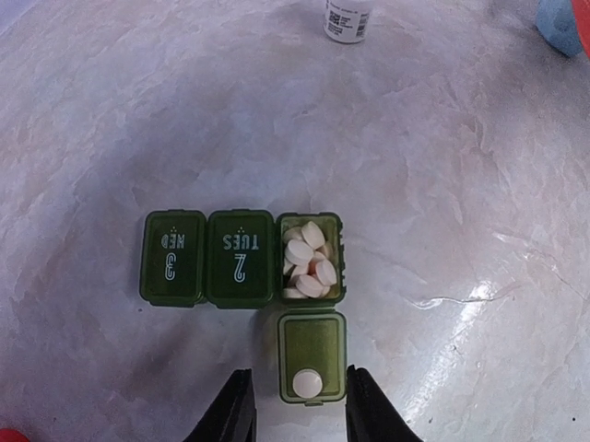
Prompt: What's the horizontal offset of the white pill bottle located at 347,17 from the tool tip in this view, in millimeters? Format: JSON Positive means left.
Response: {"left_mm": -33}

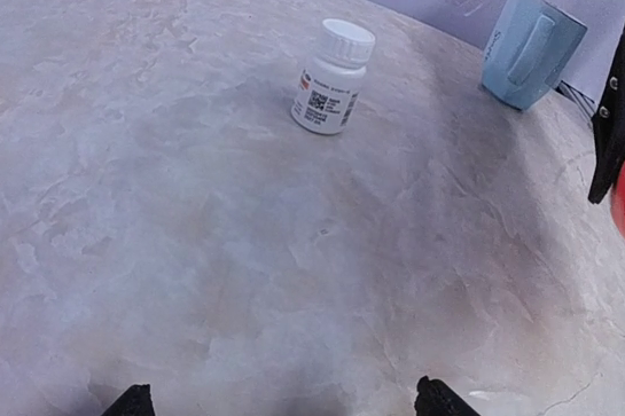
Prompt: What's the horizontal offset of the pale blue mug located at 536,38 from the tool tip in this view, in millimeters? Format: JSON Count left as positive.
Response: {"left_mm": -221}

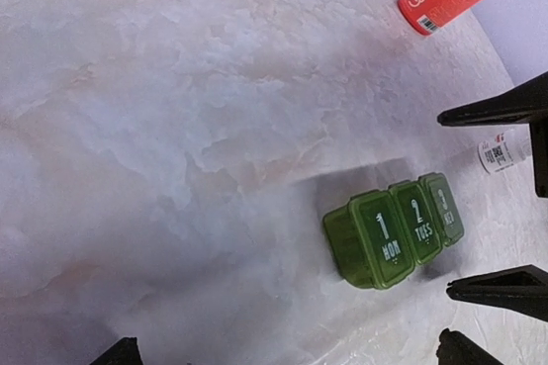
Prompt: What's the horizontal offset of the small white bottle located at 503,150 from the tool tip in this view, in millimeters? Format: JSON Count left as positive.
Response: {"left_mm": -200}

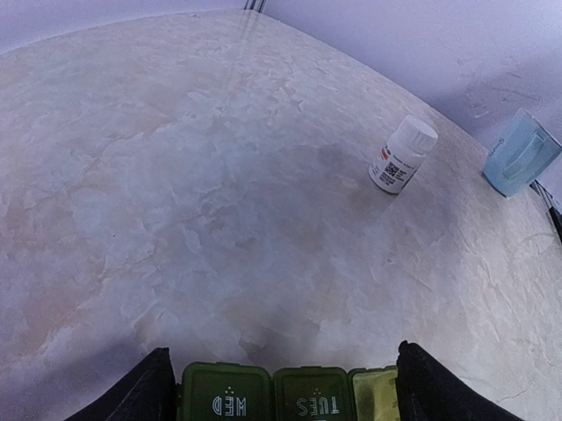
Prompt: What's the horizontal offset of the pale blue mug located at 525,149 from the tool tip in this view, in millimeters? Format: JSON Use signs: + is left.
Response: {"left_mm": -299}

